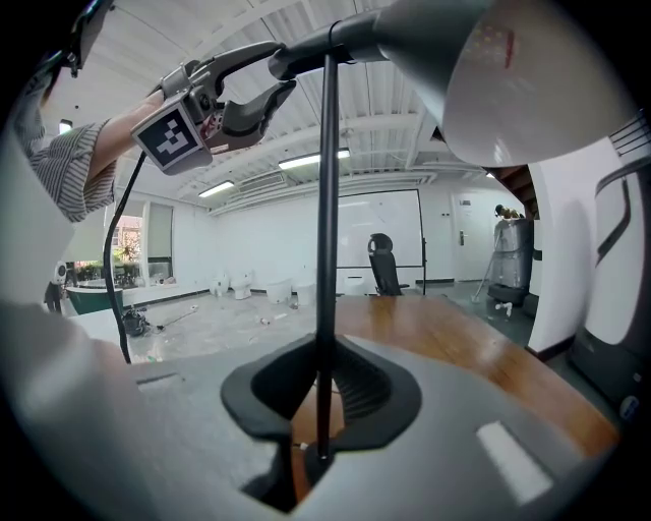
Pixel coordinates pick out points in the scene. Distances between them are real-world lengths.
[request] How far does pixel column 287, row 306 sit from pixel column 378, row 148?
[reply] approx. 12 ft
[request] Distance of pixel column 398, row 243 from the lens?
[reply] approx. 6 ft
[request] Find the depth of pixel column 243, row 336.
[reply] approx. 6 ft
